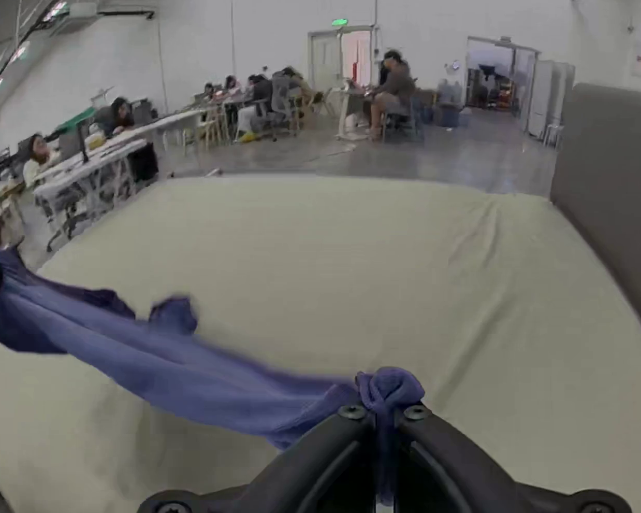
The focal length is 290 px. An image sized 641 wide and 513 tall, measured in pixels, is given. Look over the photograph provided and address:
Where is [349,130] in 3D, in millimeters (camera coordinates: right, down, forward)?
(398, -1985, 4366)

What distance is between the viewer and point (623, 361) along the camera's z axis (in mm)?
320

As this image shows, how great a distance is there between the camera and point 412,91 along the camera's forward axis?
10.988ft

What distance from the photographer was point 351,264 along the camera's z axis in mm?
692

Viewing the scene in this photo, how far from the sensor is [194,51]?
6152 millimetres

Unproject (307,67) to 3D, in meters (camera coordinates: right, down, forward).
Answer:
(-0.496, -4.350, 5.976)

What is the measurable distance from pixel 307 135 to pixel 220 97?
1.720 meters

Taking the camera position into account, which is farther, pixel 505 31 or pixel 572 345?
pixel 505 31

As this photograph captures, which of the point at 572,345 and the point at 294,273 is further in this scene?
the point at 294,273

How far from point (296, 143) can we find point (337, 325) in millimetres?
4064

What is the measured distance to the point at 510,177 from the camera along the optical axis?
2.738 m

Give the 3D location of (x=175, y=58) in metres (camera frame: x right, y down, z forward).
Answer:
(-4.188, -5.247, 6.321)

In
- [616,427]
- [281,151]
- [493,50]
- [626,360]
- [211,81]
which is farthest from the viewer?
[211,81]

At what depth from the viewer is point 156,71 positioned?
660.3cm

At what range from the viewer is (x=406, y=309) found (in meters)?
0.544

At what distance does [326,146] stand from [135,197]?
2955 mm

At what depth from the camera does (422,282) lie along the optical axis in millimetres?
606

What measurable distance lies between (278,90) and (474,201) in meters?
4.063

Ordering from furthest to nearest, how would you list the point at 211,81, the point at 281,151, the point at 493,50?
the point at 211,81 > the point at 493,50 > the point at 281,151

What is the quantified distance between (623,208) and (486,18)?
22.384ft

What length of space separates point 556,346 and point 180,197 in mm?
1419

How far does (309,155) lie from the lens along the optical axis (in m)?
3.524
